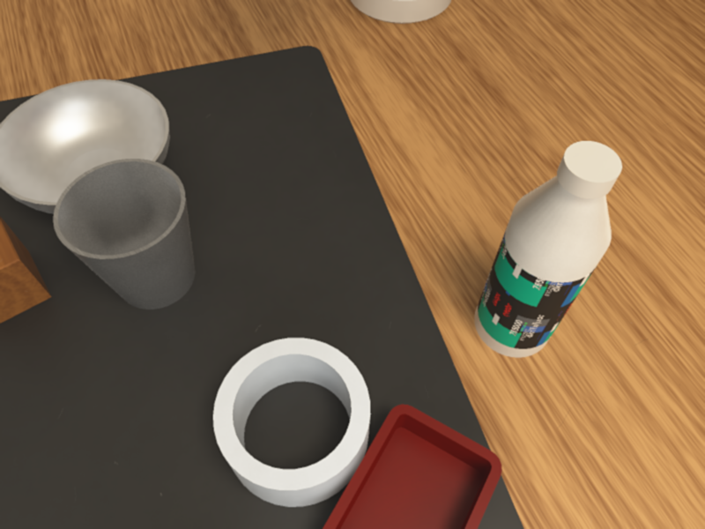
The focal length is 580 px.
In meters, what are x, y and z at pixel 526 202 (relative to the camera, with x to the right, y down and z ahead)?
(0.104, -0.037, 0.348)

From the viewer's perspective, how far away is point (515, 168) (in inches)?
21.71

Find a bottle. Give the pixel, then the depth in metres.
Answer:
(548, 252), 0.337 metres

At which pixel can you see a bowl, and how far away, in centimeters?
(77, 137), 55.8 centimeters

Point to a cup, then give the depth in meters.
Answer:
[128, 223], 0.468 meters

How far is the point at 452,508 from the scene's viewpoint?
1.251ft

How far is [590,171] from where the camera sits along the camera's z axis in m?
0.304

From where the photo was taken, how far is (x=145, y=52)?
2.116 ft

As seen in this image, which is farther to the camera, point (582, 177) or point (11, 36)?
point (11, 36)

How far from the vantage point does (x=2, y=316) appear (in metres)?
0.453

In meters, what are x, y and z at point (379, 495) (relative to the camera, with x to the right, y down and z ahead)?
(0.018, 0.153, 0.385)

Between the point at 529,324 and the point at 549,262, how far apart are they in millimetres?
74

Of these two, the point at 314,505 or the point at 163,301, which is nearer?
the point at 314,505

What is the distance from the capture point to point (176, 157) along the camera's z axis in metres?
0.557

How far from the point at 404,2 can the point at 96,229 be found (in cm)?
42.0

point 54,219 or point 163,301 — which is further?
point 163,301

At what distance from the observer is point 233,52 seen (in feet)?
2.118

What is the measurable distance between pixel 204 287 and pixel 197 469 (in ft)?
0.478

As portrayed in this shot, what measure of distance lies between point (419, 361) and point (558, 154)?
262 millimetres

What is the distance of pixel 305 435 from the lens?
0.410m
